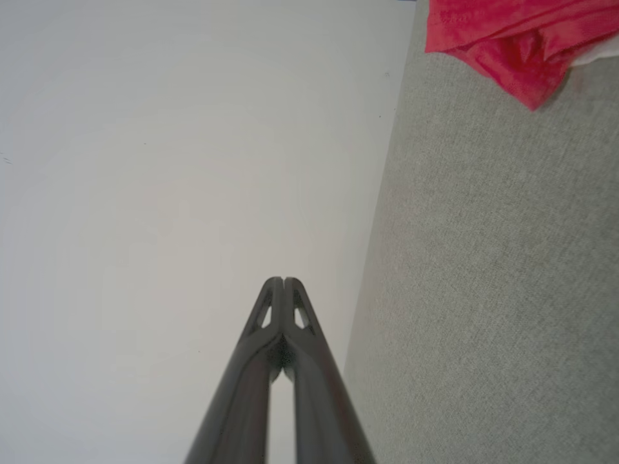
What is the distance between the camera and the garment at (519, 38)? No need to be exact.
14cm.
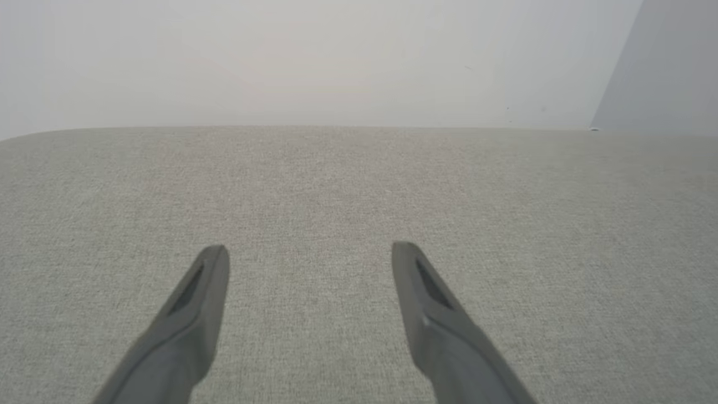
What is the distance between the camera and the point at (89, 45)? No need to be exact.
55cm.
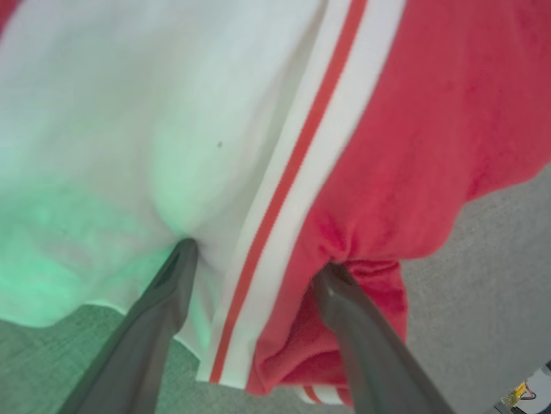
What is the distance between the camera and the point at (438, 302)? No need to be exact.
11cm.
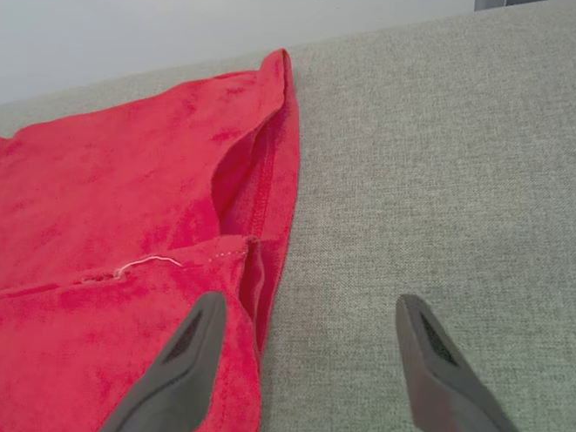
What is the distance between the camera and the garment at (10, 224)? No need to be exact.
24cm.
